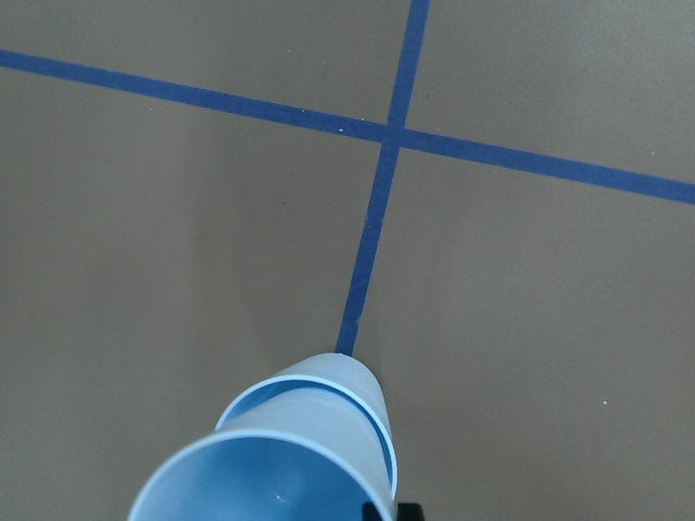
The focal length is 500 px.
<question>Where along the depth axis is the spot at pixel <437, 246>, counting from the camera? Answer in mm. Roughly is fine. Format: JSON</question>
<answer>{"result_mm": 271}</answer>
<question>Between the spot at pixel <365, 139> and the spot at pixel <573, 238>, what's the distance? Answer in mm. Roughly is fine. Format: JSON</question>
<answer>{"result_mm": 121}</answer>
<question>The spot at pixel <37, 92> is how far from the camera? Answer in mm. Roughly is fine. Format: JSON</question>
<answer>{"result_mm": 297}</answer>
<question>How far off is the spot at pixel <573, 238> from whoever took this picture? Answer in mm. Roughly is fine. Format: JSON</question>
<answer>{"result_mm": 261}</answer>
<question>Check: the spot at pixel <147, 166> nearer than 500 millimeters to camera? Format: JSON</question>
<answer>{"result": true}</answer>
